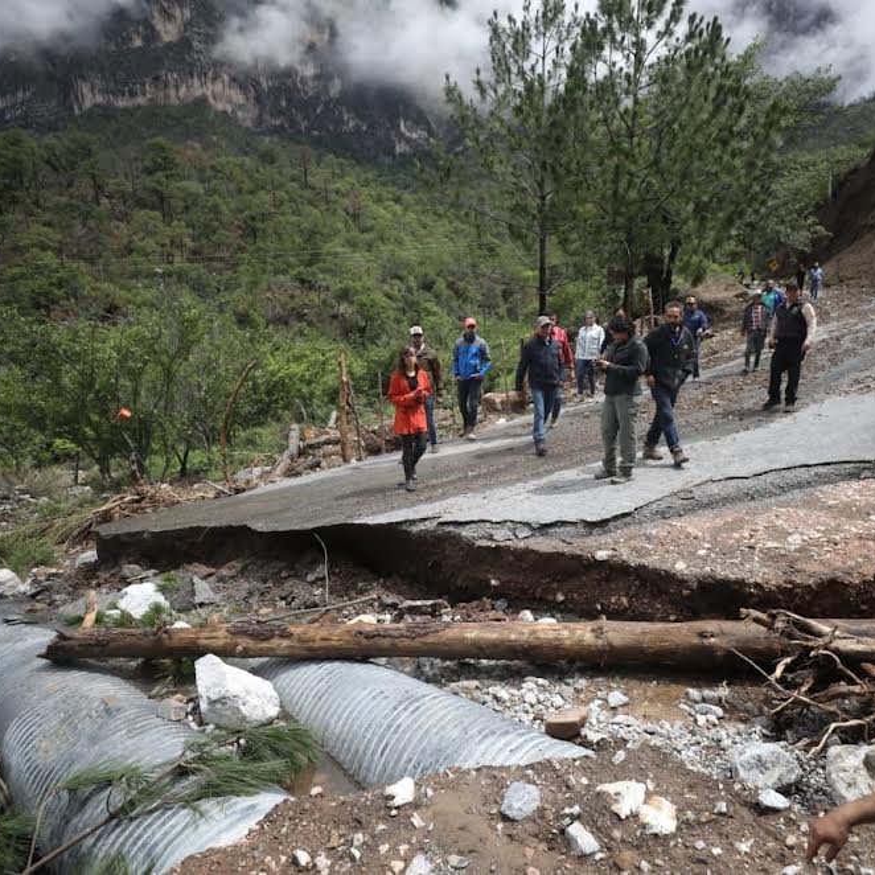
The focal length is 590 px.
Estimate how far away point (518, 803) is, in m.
2.094
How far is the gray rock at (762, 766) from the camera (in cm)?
236.3
